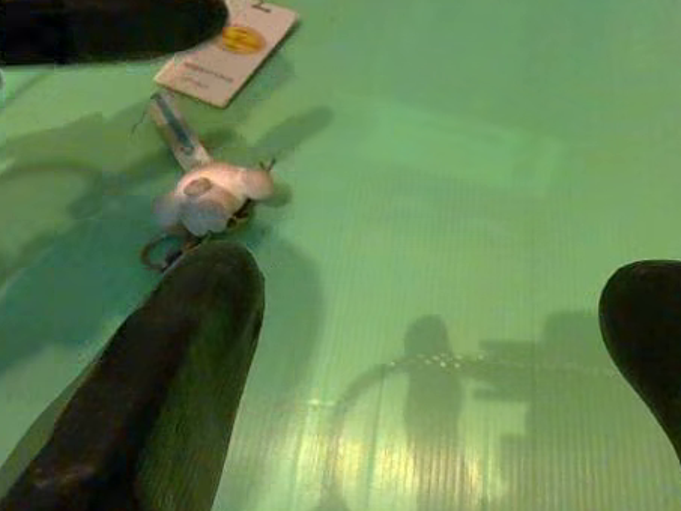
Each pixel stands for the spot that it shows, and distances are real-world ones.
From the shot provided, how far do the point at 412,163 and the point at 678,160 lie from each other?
0.401 feet

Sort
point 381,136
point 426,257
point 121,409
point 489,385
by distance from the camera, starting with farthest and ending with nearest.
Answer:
point 381,136 → point 426,257 → point 489,385 → point 121,409

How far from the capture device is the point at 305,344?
24.6cm

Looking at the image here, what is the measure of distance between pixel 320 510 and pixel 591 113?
0.712 feet

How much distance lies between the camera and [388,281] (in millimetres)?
255

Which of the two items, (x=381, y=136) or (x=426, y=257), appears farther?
(x=381, y=136)

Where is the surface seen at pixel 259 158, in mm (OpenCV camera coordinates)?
(-40, -48, 301)

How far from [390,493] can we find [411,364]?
48 mm

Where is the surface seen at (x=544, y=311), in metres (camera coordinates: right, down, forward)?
(0.082, 0.023, 0.236)

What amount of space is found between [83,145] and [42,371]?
4.86 inches

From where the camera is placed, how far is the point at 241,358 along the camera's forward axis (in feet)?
0.306

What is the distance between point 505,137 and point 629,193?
2.48 inches

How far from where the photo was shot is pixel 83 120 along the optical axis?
1.088ft

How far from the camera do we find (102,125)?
1.074 ft

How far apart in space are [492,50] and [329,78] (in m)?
0.089

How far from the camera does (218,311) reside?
0.276ft

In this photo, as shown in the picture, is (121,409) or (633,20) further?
(633,20)

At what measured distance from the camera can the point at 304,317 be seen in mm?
253

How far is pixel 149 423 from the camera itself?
0.064 meters

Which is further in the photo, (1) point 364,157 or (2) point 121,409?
(1) point 364,157

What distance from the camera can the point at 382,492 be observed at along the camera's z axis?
0.213 meters

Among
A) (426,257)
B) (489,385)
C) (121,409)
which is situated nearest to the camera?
(121,409)

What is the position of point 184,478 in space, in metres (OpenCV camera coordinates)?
(-0.018, 0.026, 0.071)
